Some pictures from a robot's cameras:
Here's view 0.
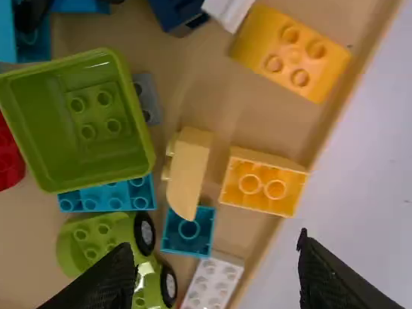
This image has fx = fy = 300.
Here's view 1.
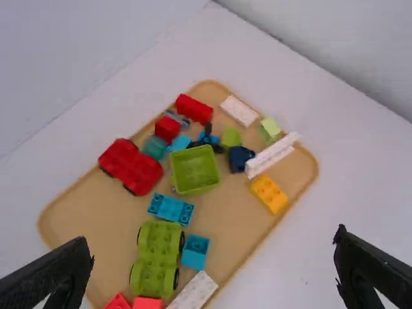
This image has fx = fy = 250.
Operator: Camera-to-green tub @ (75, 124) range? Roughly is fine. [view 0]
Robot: 7 inches
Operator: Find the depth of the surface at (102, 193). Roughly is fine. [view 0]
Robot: 7 inches
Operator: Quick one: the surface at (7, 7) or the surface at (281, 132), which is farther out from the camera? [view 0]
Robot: The surface at (281, 132)
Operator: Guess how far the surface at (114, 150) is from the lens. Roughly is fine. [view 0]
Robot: 7 inches
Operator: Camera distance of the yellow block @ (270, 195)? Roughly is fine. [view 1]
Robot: 15 inches
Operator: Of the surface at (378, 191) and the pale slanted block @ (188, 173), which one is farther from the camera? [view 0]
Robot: The surface at (378, 191)
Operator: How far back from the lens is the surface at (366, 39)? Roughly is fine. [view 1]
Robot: 17 inches
